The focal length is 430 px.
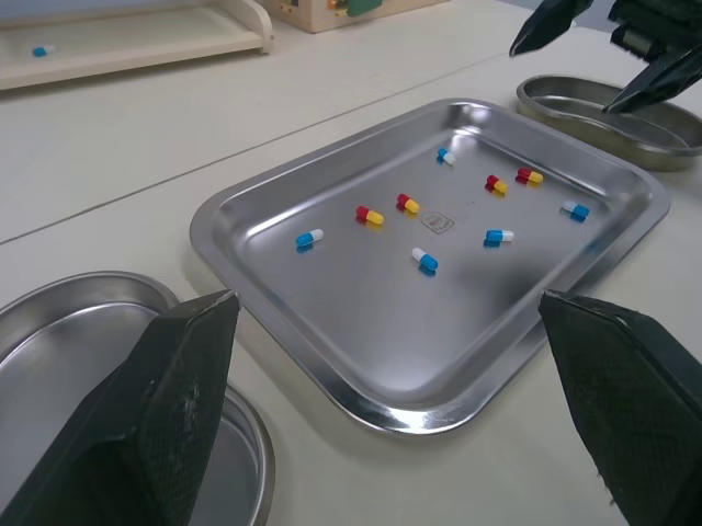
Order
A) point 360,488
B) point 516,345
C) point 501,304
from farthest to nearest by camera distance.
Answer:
point 501,304 → point 516,345 → point 360,488

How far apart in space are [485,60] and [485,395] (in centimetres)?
48.4

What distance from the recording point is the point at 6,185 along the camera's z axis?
1.049 feet

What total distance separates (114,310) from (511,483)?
21.6cm

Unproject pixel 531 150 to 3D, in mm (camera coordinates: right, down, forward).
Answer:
(154, -101, 377)

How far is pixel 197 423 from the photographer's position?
0.243 feet

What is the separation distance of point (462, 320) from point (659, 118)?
1.149 feet

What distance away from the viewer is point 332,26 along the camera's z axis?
0.59 metres

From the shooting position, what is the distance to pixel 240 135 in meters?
0.39

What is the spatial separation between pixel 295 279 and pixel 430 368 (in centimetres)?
9.6

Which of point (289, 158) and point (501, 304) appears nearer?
point (501, 304)

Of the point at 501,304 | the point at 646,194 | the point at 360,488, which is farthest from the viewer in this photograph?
the point at 646,194

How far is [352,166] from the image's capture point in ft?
1.12

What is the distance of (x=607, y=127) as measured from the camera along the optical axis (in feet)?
1.25

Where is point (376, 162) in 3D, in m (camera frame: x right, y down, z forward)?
(0.018, -0.085, 0.356)

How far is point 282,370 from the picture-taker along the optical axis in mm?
217

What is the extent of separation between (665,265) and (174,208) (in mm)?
343

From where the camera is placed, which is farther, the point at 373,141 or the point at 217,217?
the point at 373,141

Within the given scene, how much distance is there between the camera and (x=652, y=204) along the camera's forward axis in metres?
0.30

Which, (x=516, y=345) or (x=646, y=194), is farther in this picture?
(x=646, y=194)

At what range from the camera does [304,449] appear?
18.9 cm

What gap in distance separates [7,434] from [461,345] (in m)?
0.22

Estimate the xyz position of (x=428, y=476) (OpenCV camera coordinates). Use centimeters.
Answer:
(3.2, 9.0, 18.5)
